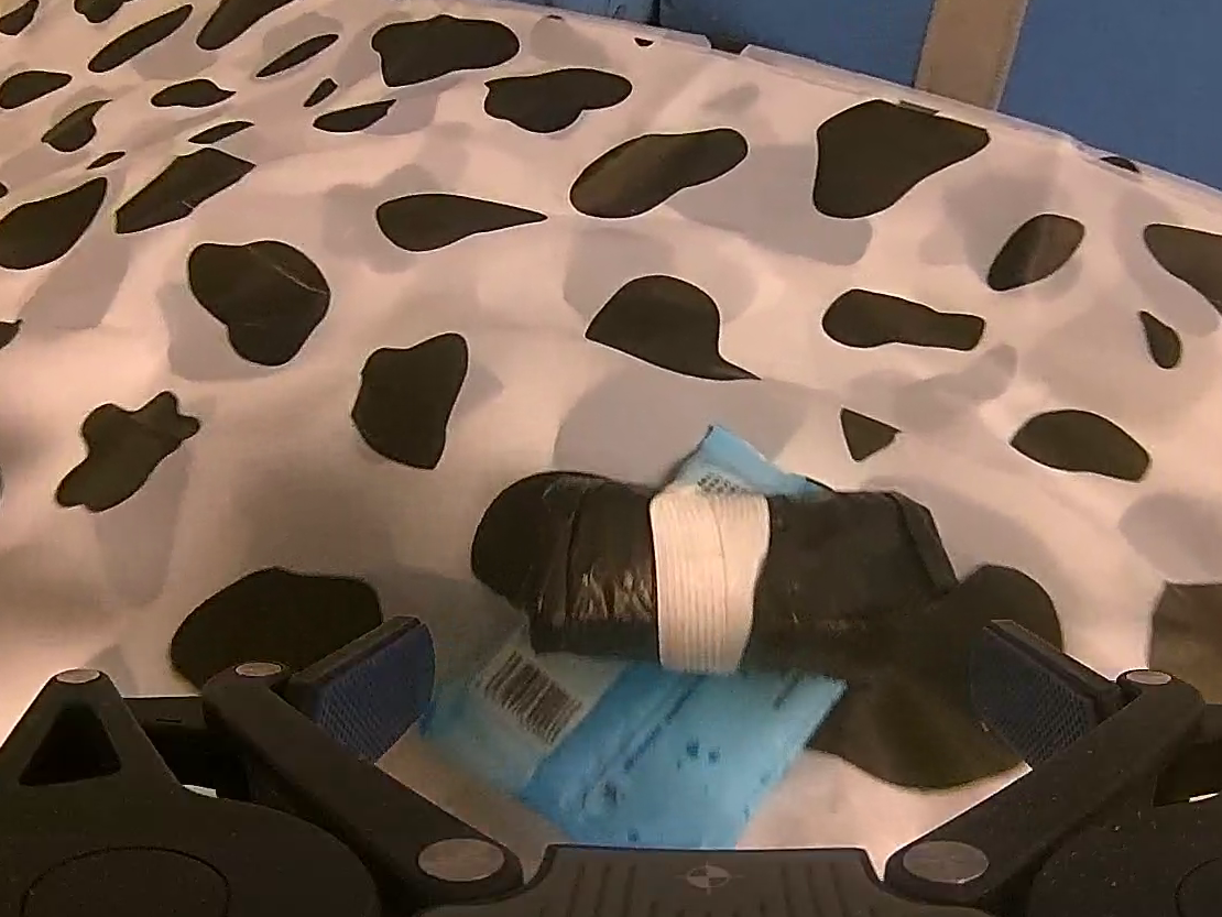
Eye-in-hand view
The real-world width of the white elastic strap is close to 21 mm.
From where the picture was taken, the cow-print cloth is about 294 mm away.
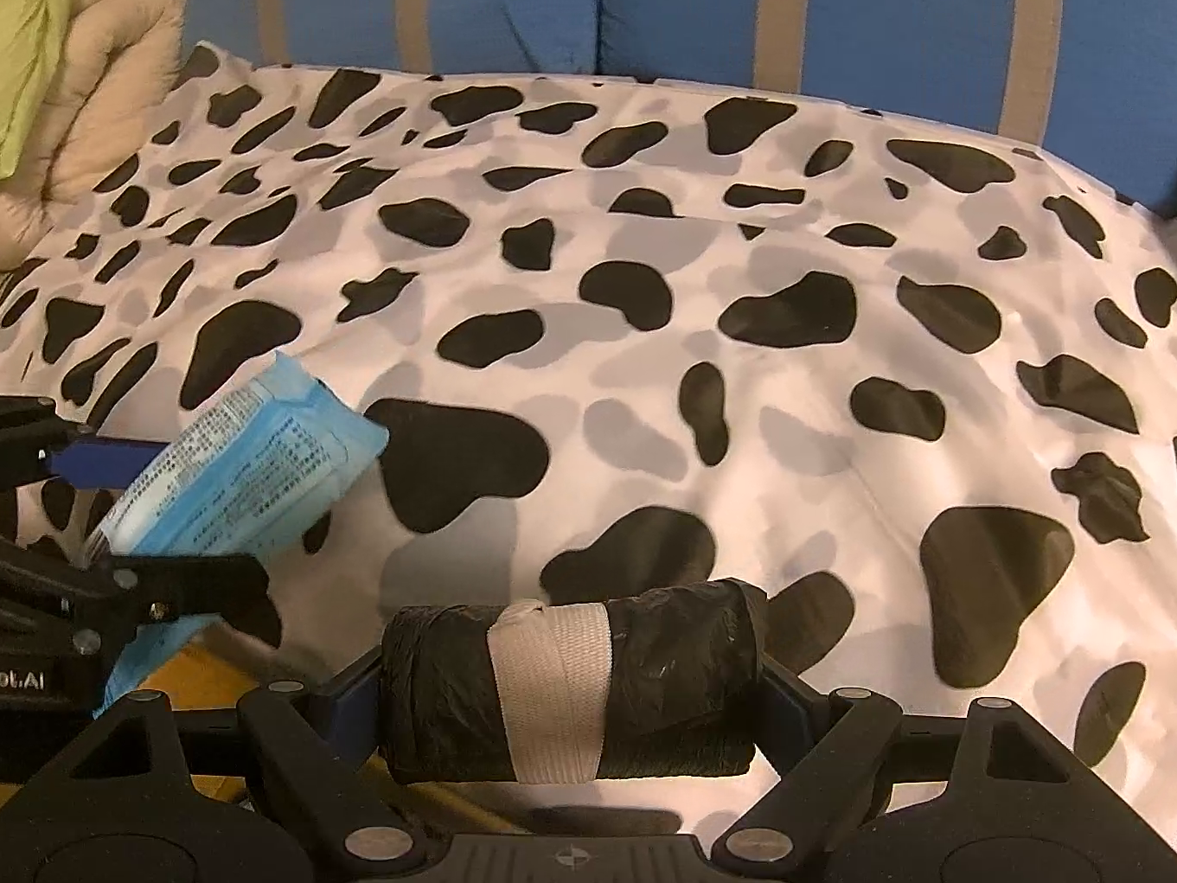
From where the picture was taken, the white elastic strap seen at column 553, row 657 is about 119 mm away.
